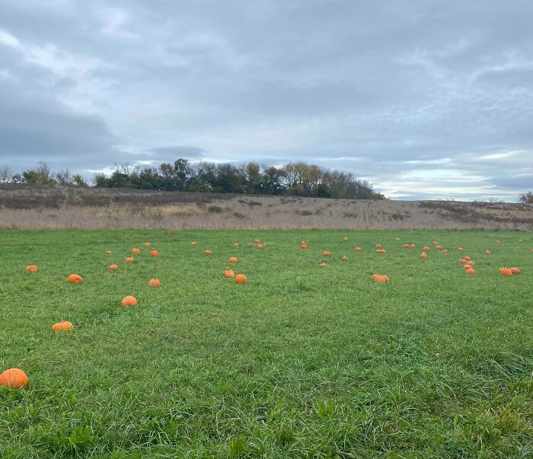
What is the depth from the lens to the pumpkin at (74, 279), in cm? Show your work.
Opposite edges: (67, 278), (82, 279)
Actual size parallel to the image plane ~ 32.7 cm
Apparent size = sqrt((82 - 67)**2 + (279 - 278)**2) = 15 px
Focal length ~ 370 px
Depth = focal length * actual size / apparent size = 370 * 32.7 / 15 = 806.6 cm
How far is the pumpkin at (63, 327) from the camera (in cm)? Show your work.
Opposite edges: (51, 328), (73, 326)
Actual size parallel to the image plane ~ 29.5 cm
Apparent size = sqrt((73 - 51)**2 + (328 - 326)**2) = 22 px
Depth = focal length * actual size / apparent size = 370 * 29.5 / 22 = 496.1 cm
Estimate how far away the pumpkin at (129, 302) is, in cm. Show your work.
Opposite edges: (121, 301), (137, 301)
Actual size parallel to the image plane ~ 27.2 cm
Apparent size = 137 - 121 = 16 px
Depth = focal length * actual size / apparent size = 370 * 27.2 / 16 = 629.0 cm
